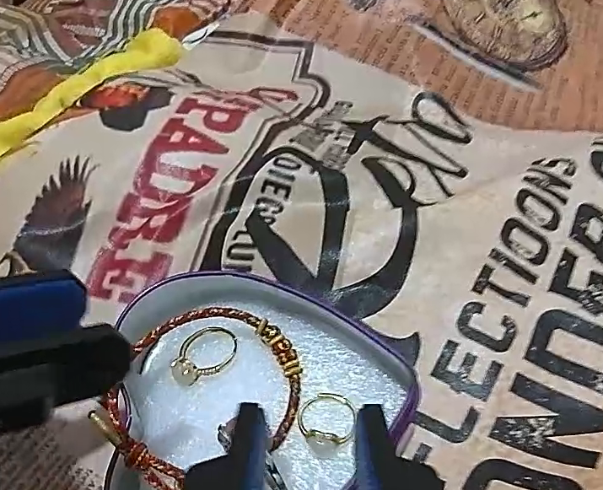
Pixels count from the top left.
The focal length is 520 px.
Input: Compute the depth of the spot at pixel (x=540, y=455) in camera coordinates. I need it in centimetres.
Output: 15 cm
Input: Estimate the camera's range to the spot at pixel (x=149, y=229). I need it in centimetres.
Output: 23 cm
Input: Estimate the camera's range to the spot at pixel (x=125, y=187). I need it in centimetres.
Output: 24 cm
